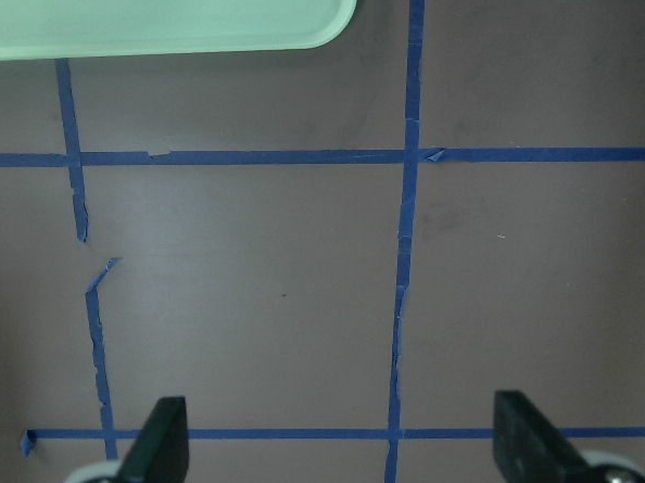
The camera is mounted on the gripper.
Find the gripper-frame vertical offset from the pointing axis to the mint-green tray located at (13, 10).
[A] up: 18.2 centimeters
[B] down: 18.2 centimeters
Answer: A
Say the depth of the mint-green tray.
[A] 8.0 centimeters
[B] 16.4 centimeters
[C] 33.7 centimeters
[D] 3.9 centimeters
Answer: C
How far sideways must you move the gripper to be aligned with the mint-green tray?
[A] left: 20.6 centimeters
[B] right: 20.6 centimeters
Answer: A
